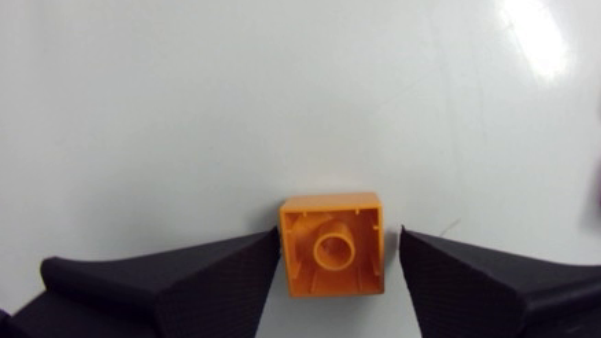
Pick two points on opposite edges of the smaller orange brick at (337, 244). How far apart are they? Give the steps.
Real span ≈ 3.2 cm
Endpoints: (283, 248), (382, 242)
Span in the image = √((382 - 283)² + (248 - 242)²) = 99 px
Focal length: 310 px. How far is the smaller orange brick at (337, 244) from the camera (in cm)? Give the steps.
Depth = focal length · real span / span in the image = 310 · 3.2 / 99 = 10.0 cm
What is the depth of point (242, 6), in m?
0.11
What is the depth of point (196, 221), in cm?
11.9
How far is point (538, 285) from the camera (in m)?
0.04
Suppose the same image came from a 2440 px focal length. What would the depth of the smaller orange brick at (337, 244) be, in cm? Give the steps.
Depth = focal length · real span / span in the image = 2440 · 3.2 / 99 = 78.9 cm
